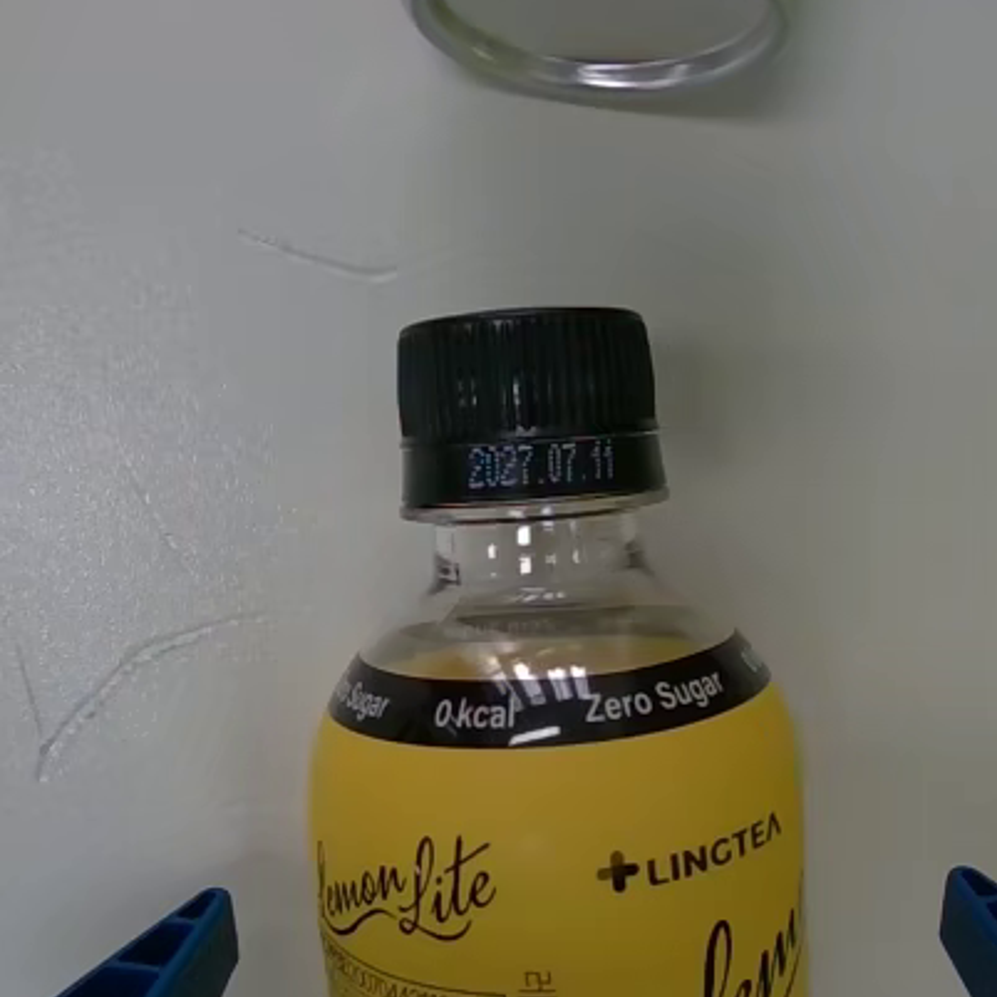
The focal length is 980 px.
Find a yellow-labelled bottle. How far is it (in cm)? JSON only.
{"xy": [566, 995], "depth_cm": 9.8}
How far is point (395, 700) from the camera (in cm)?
10.5
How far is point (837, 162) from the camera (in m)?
0.155
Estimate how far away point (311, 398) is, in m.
0.141
